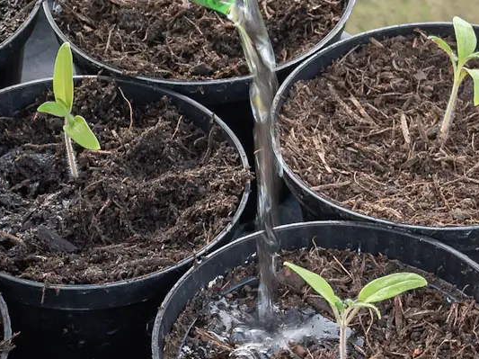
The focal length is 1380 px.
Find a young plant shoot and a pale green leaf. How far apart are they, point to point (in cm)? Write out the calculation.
Young plant shoot: pixel (66, 108), depth ≈ 56.7 cm
Pale green leaf: pixel (64, 76), depth ≈ 56.5 cm
Offset across the image ≈ 1.3 cm
Depth offset = 56.7 − 56.5 = 0.2 cm
Distance = √(offset across the image² + depth offset²) = √(1.3² + 0.2²) = 1.3 cm
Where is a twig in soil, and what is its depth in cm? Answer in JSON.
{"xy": [129, 107], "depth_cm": 61.2}
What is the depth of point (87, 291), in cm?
52.8
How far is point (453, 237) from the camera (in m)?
0.535
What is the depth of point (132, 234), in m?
0.565
